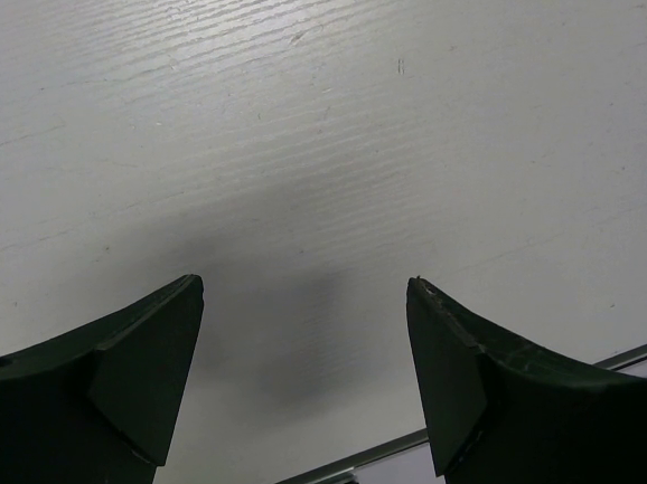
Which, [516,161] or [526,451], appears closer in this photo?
[526,451]

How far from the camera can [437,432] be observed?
4.40 inches

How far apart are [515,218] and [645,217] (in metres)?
0.082

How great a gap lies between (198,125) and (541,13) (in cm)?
16.8

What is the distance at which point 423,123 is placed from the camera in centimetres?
21.0

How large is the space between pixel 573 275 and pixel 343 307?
135 mm

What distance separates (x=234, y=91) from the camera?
0.628 feet

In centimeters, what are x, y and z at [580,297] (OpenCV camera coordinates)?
(15.0, 3.3, 25.6)

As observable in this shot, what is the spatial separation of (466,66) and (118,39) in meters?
0.155

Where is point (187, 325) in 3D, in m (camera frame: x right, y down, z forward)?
(-0.042, 0.026, 0.134)

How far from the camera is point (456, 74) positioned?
0.206 meters

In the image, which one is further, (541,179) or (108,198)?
(541,179)

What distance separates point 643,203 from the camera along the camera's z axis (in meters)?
0.245

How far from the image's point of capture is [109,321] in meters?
0.100

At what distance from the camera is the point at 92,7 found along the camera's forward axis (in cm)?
17.3

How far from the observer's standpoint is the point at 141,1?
0.575 feet

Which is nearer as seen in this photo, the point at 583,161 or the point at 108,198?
the point at 108,198

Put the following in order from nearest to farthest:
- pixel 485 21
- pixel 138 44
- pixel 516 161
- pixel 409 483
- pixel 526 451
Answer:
pixel 526 451 → pixel 138 44 → pixel 485 21 → pixel 516 161 → pixel 409 483

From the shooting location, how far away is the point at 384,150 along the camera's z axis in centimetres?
21.1

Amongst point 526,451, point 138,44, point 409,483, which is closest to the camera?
point 526,451

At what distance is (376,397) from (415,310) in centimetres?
13.4

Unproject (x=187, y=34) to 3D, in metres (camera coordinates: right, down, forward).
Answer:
(-0.057, -0.087, 0.182)

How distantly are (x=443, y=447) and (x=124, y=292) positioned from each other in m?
0.163
